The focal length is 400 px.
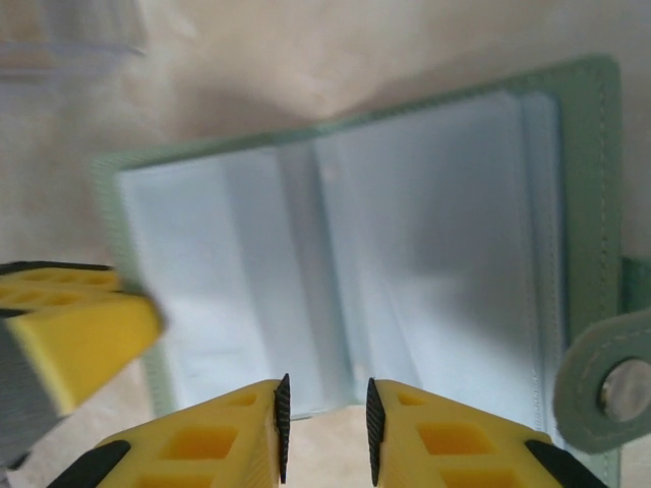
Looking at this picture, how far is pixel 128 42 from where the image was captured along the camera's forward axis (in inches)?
7.04

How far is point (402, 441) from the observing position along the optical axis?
0.206 ft

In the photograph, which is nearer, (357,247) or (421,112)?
(421,112)

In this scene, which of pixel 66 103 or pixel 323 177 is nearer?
pixel 323 177

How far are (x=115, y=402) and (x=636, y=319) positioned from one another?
1.038 ft

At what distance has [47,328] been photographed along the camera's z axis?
0.118 metres

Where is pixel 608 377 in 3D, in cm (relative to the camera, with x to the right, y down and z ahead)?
(5.5, 2.5, 7.7)

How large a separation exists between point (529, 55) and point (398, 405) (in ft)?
0.286

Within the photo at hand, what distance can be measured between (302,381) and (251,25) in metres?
0.127

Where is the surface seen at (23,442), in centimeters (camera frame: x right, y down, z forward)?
(-9.6, 6.2, 12.7)

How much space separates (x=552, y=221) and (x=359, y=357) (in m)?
0.079

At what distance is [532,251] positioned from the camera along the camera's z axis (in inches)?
4.05

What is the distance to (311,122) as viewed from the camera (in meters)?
0.136

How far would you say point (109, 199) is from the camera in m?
0.131

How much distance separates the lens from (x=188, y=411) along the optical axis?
0.242 ft

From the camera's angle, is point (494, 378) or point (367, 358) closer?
point (494, 378)

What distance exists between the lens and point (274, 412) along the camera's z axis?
2.96 inches
